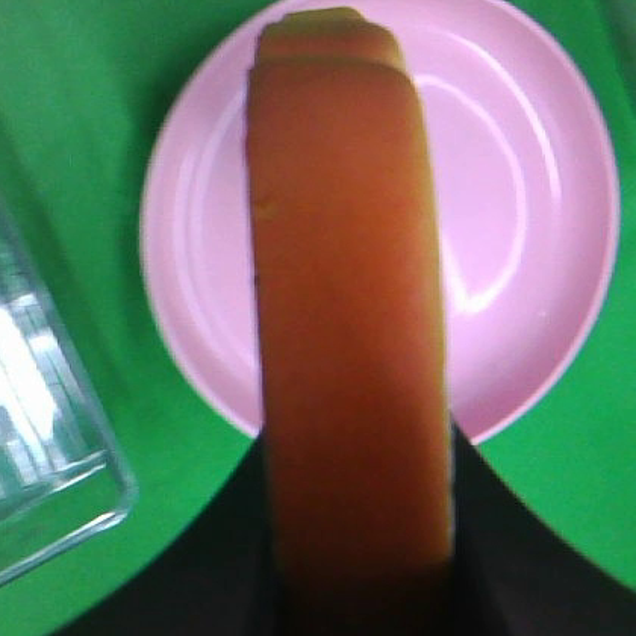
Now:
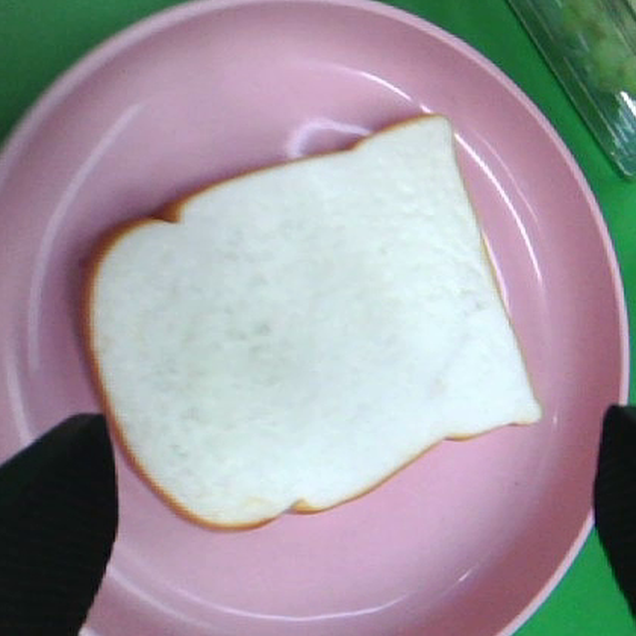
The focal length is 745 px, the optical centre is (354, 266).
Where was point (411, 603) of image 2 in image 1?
hidden
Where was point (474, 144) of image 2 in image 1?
[541, 108]
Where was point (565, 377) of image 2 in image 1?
[567, 292]
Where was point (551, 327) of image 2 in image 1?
[566, 254]
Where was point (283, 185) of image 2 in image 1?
hidden
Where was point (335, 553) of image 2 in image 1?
hidden
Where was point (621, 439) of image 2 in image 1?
on the gripper
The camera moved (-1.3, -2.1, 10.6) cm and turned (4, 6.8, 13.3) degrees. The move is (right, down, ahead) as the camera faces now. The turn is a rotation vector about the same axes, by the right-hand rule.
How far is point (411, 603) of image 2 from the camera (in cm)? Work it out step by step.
Same point in image 1: hidden, so can't triangulate
Estimated depth ≈ 24.1 cm
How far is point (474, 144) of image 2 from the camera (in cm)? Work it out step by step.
Same point in image 1: (541, 108)
Lens distortion: small
Corrected for the turn = (541, 108) rotated by (-4, -6.8, -13.3) degrees = (414, 136)
Disparity in x = 414 - 474 = -60 px
Pixels from centre = 414 - 354 = 60 px
Depth = (focal length × move right - pixels from centre × move ahead) / disparity = (745 × (-1.3) - 60 × 10.6) / (-60) = (-968.5 - 636) / (-60) = -1604.5 / (-60) = 26.7 cm
